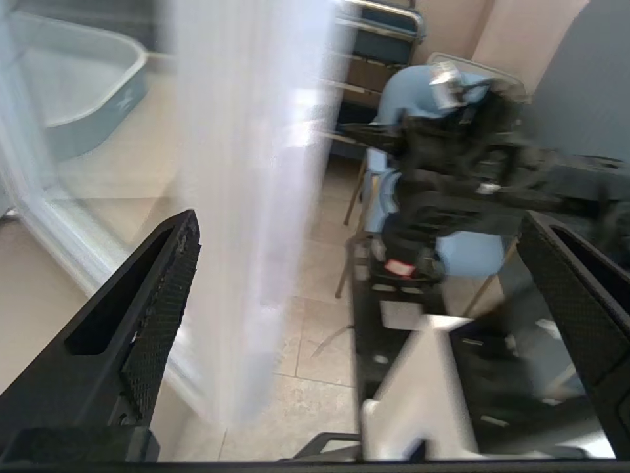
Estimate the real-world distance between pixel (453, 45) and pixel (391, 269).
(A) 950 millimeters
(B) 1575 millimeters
(B)
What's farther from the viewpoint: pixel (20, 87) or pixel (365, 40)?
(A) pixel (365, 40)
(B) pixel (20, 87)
(A)
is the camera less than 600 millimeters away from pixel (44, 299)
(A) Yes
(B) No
(A)
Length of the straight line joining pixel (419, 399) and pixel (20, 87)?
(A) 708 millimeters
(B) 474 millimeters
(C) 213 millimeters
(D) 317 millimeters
(B)
